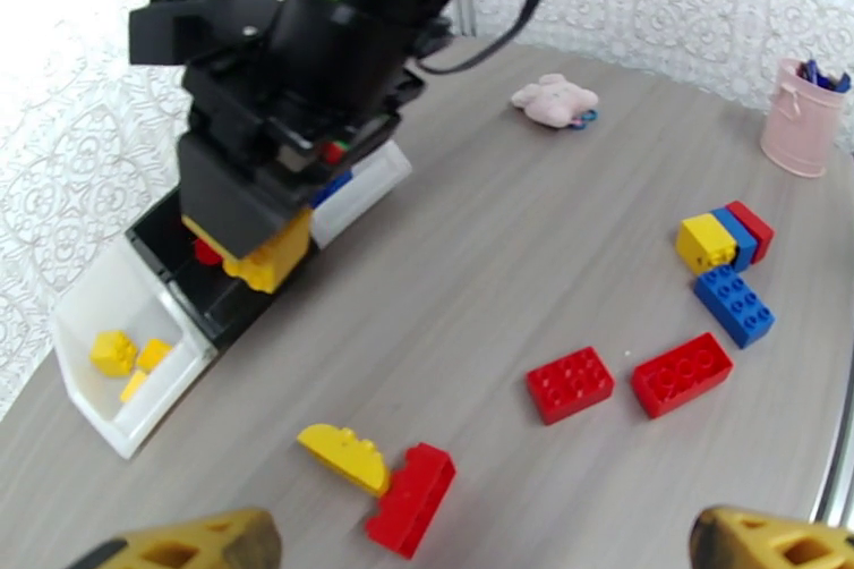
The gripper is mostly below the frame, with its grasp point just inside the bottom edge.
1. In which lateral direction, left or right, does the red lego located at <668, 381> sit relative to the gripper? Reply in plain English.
With the gripper as reference, the red lego located at <668, 381> sits to the right.
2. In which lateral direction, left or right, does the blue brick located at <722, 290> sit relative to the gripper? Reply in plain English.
With the gripper as reference, the blue brick located at <722, 290> sits to the right.
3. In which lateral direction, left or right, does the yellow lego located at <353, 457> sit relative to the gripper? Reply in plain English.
With the gripper as reference, the yellow lego located at <353, 457> sits to the left.
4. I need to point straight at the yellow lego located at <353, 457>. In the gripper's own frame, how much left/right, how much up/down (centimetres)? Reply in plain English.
To center the yellow lego located at <353, 457> on the tool axis, the gripper moves 7.2 centimetres left and 10.8 centimetres down.
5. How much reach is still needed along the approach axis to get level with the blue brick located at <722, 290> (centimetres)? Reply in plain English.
In the pointing direction, the distance still to close between the jaws and the blue brick located at <722, 290> is 22.6 centimetres.
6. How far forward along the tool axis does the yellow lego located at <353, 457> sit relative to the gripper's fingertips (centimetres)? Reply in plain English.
Counting only the direction the gripper points, the yellow lego located at <353, 457> is ahead of the jaw tips by 13.4 centimetres.
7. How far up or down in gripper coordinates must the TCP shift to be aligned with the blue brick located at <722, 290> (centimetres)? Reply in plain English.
The gripper's vertical error to the blue brick located at <722, 290>, expressed in its own frame, is 4.3 centimetres down.
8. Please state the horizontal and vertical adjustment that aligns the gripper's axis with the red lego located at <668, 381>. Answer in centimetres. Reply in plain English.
The sideways and vertical offset from the gripper's axis to the red lego located at <668, 381> is 12.1 centimetres right and 8.1 centimetres down.
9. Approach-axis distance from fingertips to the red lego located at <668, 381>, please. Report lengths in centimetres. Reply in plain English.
The along-axis distance from the fingertips to the red lego located at <668, 381> works out to 17.0 centimetres.
